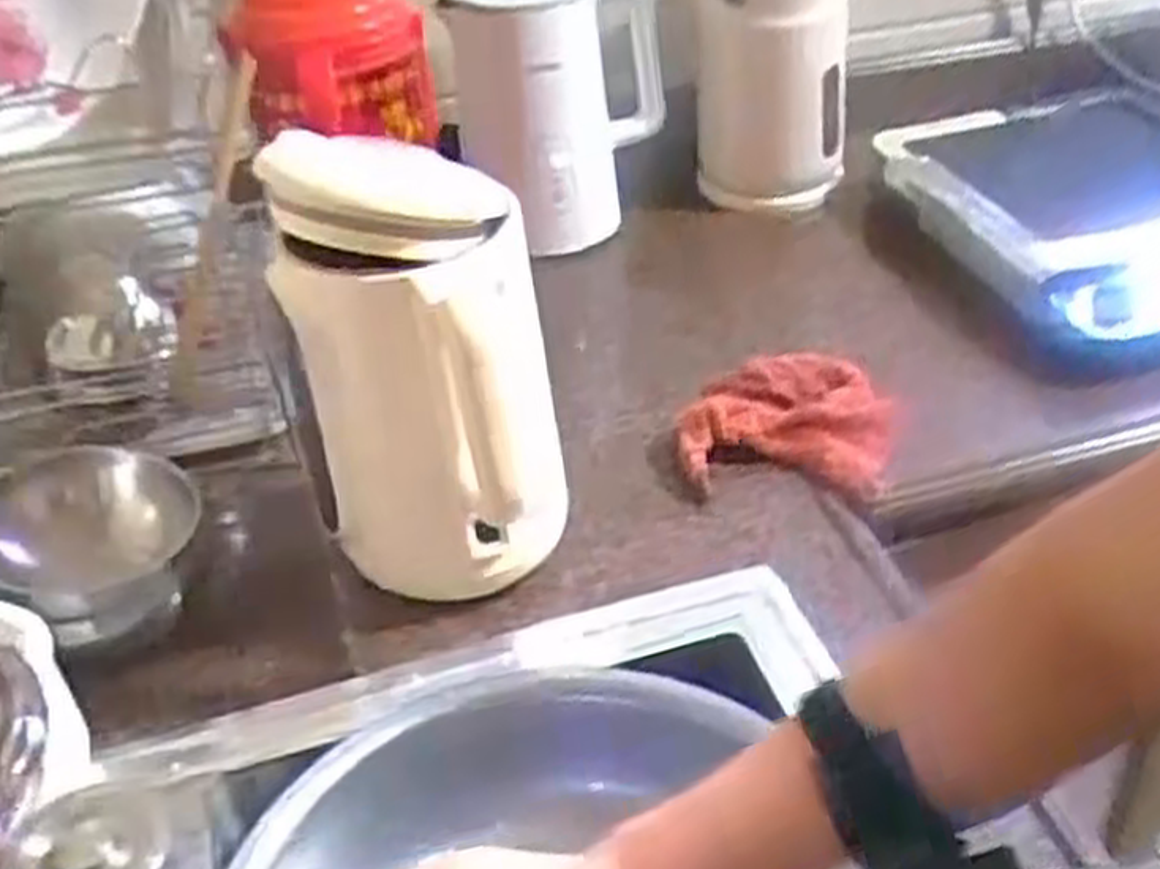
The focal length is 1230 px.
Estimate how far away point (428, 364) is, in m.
0.66
